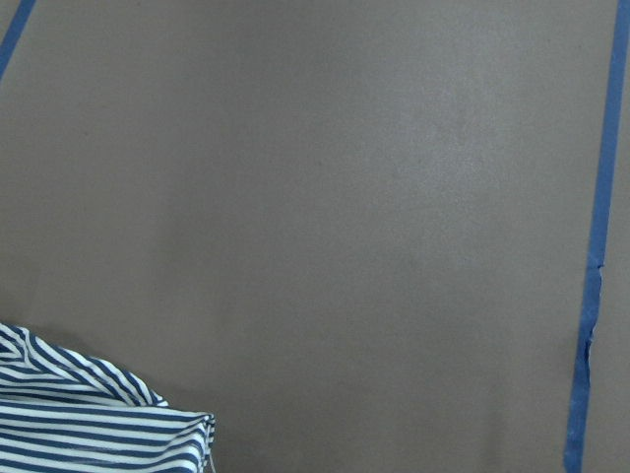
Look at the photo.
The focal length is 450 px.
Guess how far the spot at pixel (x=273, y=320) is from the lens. Approximately 26.7 cm.
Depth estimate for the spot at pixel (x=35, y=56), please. Estimated at 30.5 cm.
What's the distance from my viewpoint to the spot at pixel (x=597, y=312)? 26.7 cm, roughly.
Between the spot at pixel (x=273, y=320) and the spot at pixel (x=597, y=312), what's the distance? About 19.1 cm.
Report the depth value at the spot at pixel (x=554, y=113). 29.6 cm or so.
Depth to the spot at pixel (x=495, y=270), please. It's roughly 27.3 cm from the lens.
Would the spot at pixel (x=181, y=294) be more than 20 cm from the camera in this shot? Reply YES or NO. YES
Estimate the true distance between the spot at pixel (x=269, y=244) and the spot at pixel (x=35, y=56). Just about 20.6 cm.
